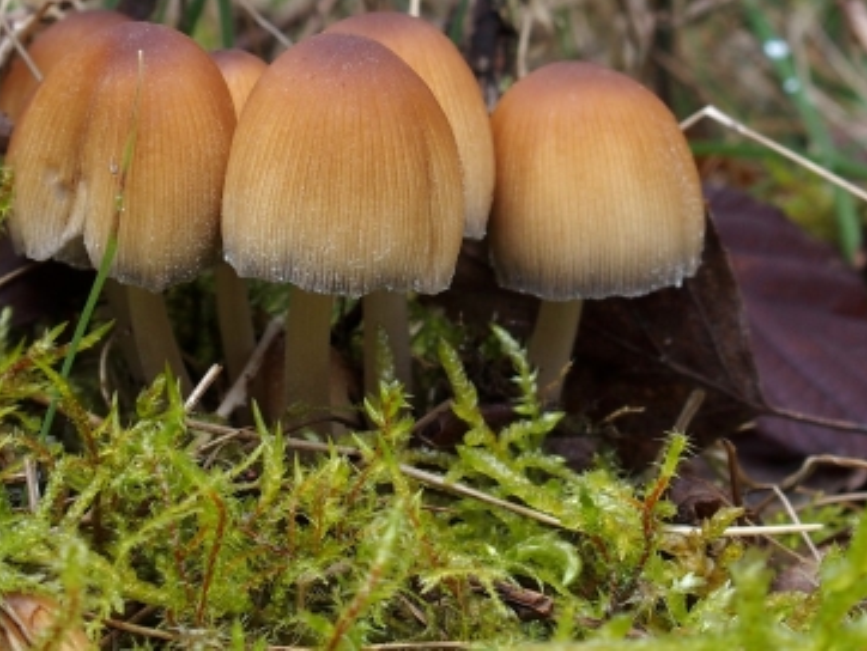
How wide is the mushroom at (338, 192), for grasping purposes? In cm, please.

2.4 centimetres.

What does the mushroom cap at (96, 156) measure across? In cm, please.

2.6 centimetres.

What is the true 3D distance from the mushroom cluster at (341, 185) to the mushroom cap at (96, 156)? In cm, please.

2.7 centimetres.

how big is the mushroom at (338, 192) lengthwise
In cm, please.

3.8 centimetres.

